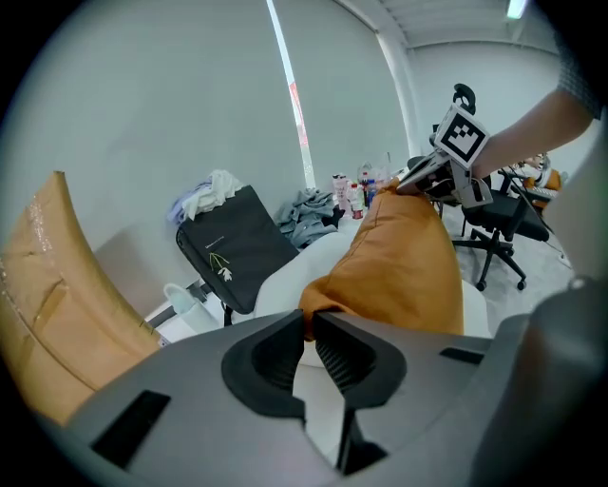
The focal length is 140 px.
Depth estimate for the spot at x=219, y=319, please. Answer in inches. 17.8 inches
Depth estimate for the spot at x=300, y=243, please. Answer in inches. 25.4 inches
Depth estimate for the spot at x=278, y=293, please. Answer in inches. 12.3 inches
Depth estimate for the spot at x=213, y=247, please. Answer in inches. 15.8 inches
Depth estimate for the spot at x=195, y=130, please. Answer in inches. 14.3 inches
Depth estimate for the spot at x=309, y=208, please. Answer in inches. 26.5 inches
